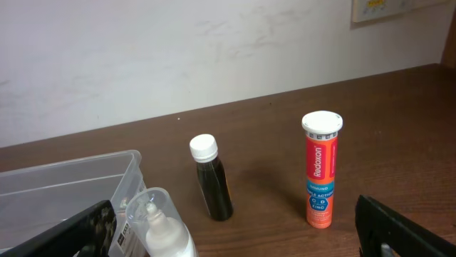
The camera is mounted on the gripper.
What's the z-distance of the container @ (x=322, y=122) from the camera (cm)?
20.3 cm from the camera.

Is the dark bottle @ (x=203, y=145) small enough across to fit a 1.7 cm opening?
no

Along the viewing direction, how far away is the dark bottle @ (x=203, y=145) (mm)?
Maybe 255 mm.

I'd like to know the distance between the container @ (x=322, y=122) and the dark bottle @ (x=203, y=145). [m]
~0.124 m

